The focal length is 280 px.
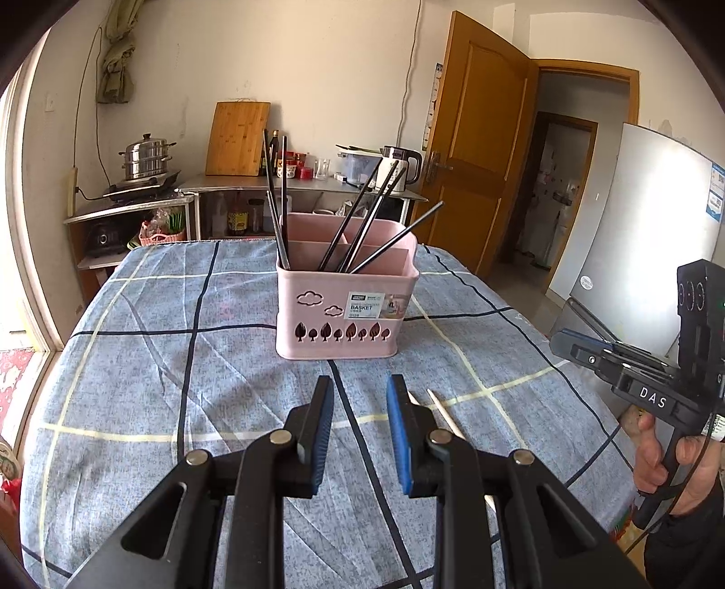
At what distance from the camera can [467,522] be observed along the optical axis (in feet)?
0.149

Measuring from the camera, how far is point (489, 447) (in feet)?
0.784

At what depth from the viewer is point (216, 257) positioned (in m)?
0.482

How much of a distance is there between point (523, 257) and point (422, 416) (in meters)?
3.857

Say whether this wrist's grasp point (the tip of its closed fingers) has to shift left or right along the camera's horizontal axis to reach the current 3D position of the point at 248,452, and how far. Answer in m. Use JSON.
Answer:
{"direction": "left", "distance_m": 0.031}

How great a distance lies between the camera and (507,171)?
58.87 inches

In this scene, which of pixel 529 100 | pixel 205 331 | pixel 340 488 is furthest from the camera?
pixel 529 100

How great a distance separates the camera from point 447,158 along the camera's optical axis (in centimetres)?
133.5

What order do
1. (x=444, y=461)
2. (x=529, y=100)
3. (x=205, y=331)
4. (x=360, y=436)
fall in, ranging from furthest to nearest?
(x=529, y=100) > (x=205, y=331) > (x=360, y=436) > (x=444, y=461)

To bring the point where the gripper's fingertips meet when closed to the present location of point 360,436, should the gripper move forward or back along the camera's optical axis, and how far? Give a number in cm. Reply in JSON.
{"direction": "forward", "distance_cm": 10.8}

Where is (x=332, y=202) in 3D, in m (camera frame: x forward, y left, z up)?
(1.609, 0.156, 0.669)

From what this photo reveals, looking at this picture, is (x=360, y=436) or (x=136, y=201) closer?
(x=360, y=436)

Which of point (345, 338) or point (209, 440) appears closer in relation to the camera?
point (209, 440)

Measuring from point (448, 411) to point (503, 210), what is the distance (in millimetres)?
1865

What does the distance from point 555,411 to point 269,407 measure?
0.353 metres

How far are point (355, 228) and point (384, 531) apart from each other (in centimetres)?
32.1

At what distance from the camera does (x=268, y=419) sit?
23.5 cm

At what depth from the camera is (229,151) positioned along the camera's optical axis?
1207 mm

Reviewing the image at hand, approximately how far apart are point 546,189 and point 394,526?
13.281 feet

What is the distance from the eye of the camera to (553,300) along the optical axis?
2461 mm

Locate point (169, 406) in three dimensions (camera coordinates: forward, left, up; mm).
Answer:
(215, 183, -92)

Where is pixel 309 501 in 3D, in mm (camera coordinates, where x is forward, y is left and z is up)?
(179, 38, -148)

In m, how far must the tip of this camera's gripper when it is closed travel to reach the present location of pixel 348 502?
0.127

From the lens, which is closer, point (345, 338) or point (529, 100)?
point (345, 338)

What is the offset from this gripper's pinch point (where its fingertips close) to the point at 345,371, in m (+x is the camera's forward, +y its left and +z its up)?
(0.173, 0.014, -0.031)

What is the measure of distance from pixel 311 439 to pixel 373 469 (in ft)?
0.546

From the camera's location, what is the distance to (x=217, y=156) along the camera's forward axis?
1203 mm
